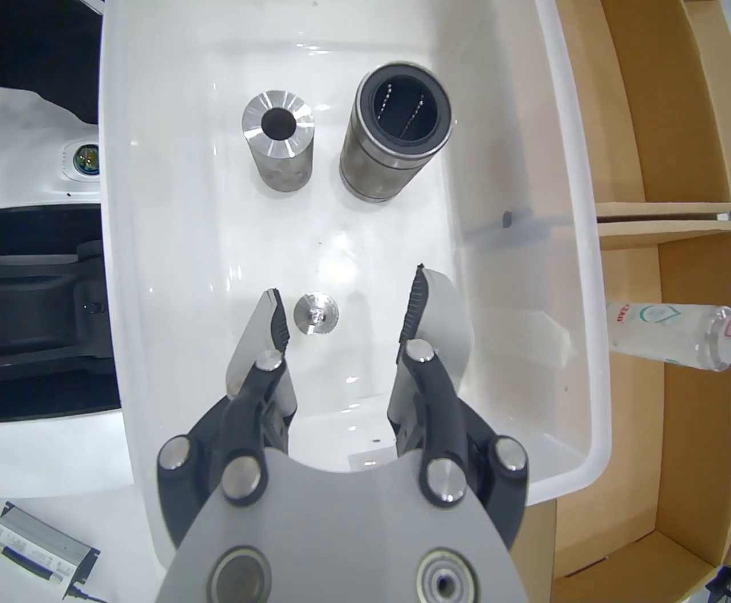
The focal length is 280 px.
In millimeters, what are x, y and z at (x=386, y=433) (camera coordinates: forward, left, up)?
(203, -23, -108)

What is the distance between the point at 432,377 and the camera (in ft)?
0.27

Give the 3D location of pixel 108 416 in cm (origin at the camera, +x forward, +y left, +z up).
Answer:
(37.8, 35.8, -18.6)

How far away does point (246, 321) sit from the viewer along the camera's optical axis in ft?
0.61

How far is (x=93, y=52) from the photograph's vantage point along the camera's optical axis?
34.2 centimetres

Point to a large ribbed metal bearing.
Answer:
[397,133]

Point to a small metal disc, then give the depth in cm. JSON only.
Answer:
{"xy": [315, 314], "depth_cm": 19.0}

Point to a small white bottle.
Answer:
(667,336)

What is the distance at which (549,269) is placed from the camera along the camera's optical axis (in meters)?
0.14

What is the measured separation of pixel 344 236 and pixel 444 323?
0.12 m

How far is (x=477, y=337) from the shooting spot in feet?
0.66

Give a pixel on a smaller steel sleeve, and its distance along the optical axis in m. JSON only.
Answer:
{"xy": [279, 140], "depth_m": 0.150}

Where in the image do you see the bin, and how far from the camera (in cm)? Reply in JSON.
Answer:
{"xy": [513, 285], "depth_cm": 16.0}

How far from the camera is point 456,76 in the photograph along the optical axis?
186mm

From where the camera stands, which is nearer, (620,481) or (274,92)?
(274,92)

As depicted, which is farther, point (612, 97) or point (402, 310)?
point (612, 97)

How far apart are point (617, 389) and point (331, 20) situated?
382 mm

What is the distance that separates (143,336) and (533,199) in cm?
19.0

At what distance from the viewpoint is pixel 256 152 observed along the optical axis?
145mm

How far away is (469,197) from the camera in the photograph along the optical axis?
0.629 feet

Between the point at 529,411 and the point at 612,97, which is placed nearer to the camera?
the point at 529,411

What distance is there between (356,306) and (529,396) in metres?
0.12
